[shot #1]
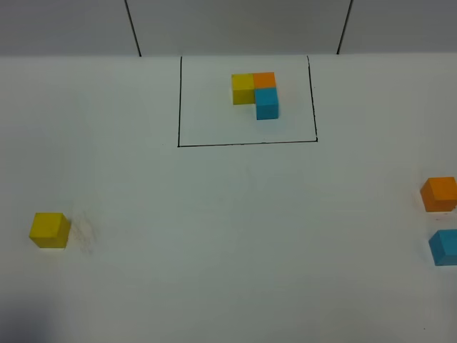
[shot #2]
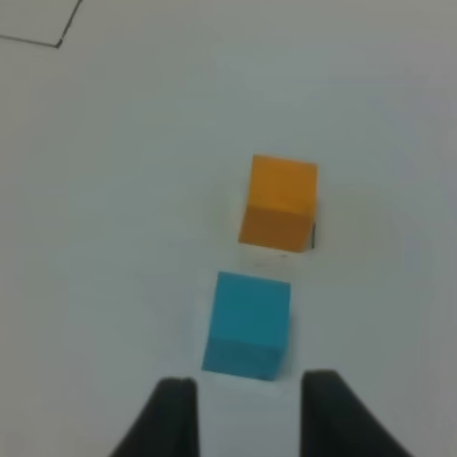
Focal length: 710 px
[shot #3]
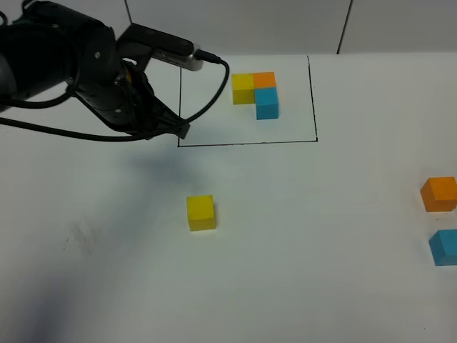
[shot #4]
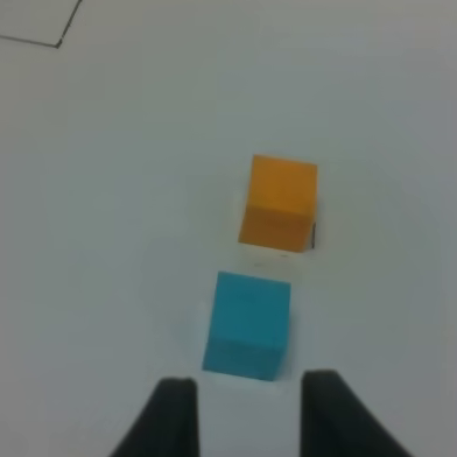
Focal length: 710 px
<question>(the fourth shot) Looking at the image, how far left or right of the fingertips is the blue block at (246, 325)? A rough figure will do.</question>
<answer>right by 2 cm</answer>
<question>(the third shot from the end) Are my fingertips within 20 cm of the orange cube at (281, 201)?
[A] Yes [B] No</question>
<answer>[B]</answer>
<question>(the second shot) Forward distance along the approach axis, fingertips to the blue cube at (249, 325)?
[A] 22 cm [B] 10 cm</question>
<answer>[A]</answer>
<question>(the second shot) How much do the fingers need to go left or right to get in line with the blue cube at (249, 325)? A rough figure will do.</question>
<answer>right by 2 cm</answer>
